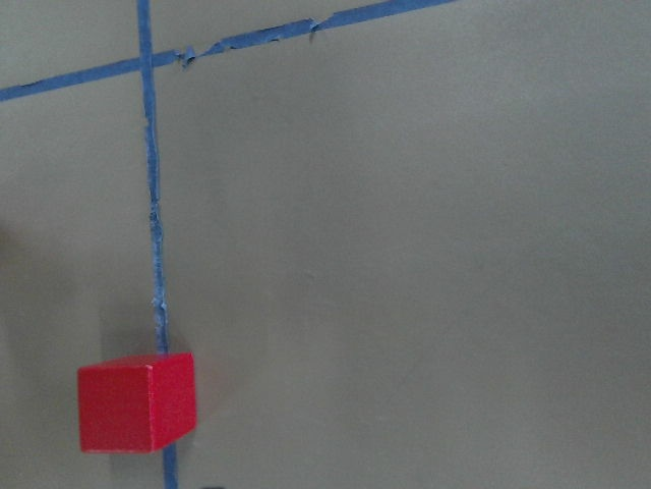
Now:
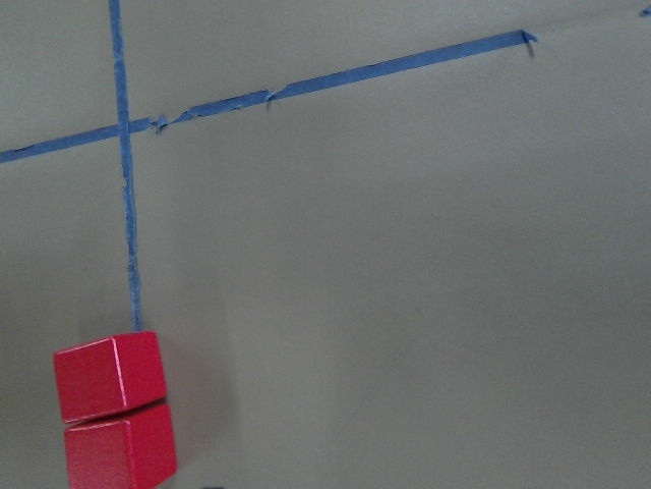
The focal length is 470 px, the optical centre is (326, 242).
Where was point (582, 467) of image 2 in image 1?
out of view
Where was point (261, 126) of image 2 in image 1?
[304, 60]
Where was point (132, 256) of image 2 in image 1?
[155, 203]
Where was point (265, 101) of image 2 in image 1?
[309, 31]
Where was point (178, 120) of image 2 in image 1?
[208, 53]
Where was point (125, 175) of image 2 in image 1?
[147, 114]
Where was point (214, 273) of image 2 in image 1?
[247, 223]
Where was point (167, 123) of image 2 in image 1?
[195, 56]
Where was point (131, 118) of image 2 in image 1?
[155, 51]
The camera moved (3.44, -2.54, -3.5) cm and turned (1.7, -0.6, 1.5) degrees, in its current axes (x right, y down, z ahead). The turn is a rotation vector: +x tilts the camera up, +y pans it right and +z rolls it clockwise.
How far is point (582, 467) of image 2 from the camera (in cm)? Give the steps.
Match in image 1: out of view, so can't triangulate
Depth by eye ≈ 28.6 cm
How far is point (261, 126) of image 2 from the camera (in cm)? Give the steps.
Match in image 1: (304, 60)
Lens distortion: small
With the camera's turn undone = (304, 60) rotated by (-1.7, 0.6, -1.5) degrees = (305, 77)
Shift in y = 77 - 126 = -49 px
Pixels from centre = 77 - 242 = -165 px
Depth = (focal length * move down - pixels from centre * move ahead) / shift = (470 * (-2.54) - (-165) * (-3.5)) / (-49) = (-1193.8 - 577.5) / (-49) = -1771.3 / (-49) = 36.1 cm
